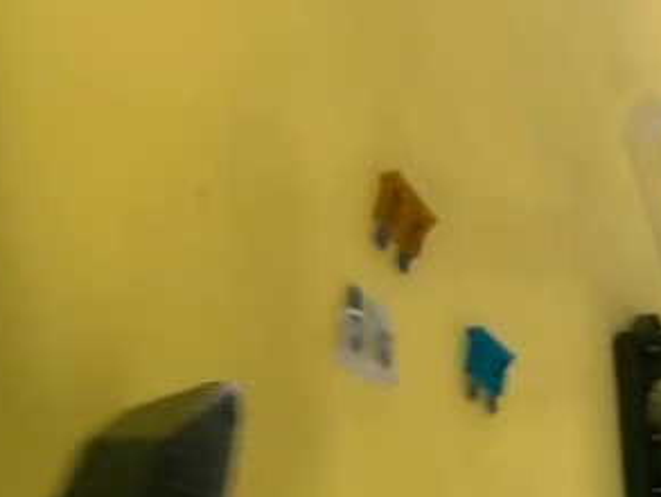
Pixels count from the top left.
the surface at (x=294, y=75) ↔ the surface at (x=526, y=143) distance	4.4 inches
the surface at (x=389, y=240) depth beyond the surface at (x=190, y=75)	1.4 inches
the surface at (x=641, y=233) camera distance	13.8 inches
